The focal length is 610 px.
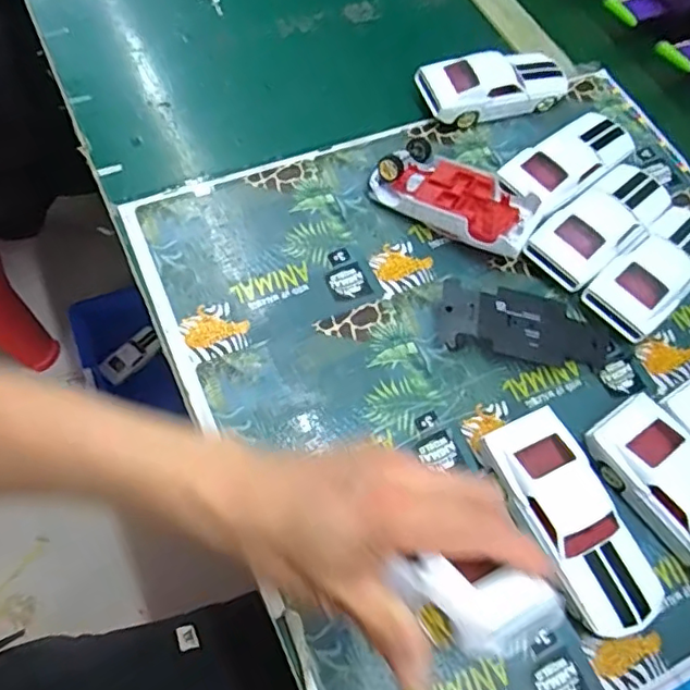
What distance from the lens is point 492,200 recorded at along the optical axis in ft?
1.511

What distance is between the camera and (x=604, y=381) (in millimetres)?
429

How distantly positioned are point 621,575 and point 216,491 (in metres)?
0.236

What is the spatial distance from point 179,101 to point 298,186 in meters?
0.136

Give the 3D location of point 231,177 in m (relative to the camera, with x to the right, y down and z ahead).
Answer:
(-0.089, -0.131, 0.482)

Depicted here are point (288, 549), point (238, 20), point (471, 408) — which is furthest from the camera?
point (238, 20)

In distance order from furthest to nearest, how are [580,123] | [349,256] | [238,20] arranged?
[238,20], [580,123], [349,256]

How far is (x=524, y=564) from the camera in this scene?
27.8cm

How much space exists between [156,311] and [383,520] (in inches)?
9.49

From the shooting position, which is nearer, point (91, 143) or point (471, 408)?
point (471, 408)

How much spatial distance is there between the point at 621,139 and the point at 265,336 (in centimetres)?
33.4

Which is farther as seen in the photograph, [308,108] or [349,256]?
[308,108]

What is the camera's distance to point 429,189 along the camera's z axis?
0.461 metres

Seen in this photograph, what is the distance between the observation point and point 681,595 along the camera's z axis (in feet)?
1.207

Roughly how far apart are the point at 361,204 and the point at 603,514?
10.98 inches

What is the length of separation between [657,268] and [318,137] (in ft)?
0.916

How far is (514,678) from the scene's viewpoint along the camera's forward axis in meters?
0.341

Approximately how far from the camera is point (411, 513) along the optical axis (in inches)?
10.48

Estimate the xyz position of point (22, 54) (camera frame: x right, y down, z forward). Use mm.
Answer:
(-392, -352, 746)

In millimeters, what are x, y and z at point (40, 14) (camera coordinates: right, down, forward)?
(-271, -295, 548)

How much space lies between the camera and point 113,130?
0.494 metres

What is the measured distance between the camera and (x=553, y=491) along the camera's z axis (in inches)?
13.98

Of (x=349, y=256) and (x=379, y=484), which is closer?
(x=379, y=484)
